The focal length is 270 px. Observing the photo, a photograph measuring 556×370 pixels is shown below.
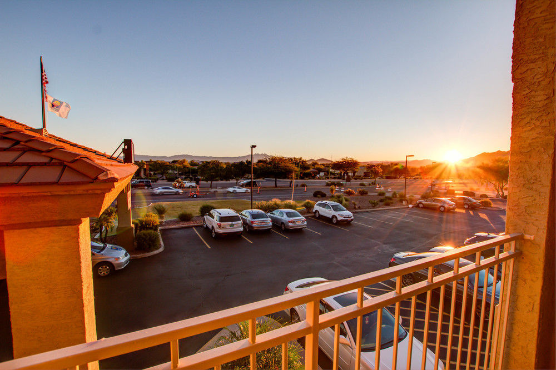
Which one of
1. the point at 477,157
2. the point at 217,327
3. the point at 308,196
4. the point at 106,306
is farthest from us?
the point at 477,157

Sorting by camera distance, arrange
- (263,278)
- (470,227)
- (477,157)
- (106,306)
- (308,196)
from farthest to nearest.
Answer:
(477,157) > (308,196) > (470,227) > (263,278) > (106,306)

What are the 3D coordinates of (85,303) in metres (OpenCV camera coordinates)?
(-1.96, 1.21, 2.80)

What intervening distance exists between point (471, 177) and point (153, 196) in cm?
5414

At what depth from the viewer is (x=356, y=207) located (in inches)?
1068

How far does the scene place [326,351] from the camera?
17.9 ft

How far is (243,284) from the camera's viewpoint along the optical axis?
9.63 metres

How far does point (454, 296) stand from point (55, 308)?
11.8ft

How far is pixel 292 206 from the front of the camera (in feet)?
77.9

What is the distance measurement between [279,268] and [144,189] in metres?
39.7

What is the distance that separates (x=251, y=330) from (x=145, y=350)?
6.76 meters

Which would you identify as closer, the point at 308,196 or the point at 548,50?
the point at 548,50

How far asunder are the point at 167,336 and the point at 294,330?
647 millimetres

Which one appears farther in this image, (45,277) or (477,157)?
(477,157)

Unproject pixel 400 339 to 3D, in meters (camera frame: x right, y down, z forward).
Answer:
(2.42, 3.05, 5.41)

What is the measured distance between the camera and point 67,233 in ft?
8.66

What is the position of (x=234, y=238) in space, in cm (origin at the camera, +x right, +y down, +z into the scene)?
(-247, 304, 1552)

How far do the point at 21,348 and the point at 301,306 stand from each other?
5046mm

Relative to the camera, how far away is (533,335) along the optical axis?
2.64 meters

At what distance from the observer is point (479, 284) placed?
716cm

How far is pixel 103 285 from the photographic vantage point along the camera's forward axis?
9.41m

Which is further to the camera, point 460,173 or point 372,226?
point 460,173

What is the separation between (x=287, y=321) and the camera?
703 centimetres
